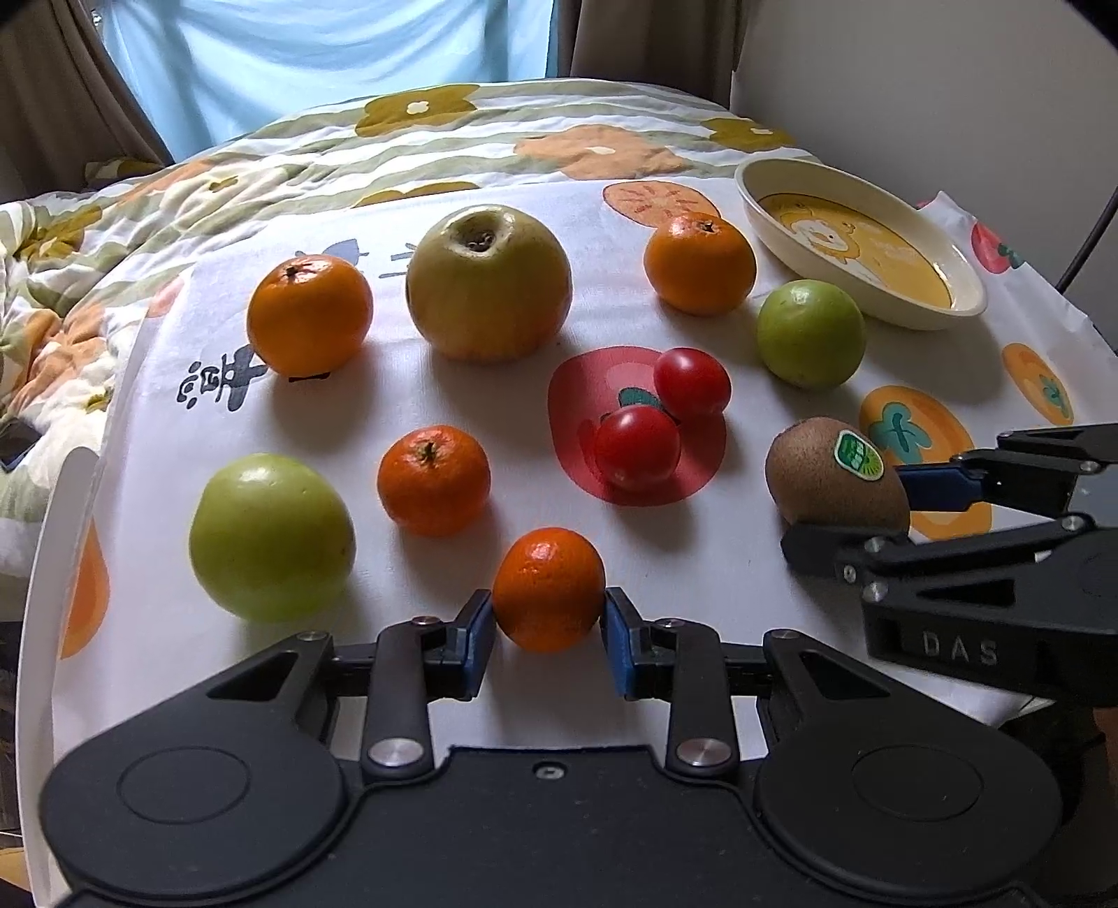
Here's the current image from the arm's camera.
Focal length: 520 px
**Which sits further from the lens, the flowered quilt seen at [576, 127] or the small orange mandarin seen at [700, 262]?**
The flowered quilt.

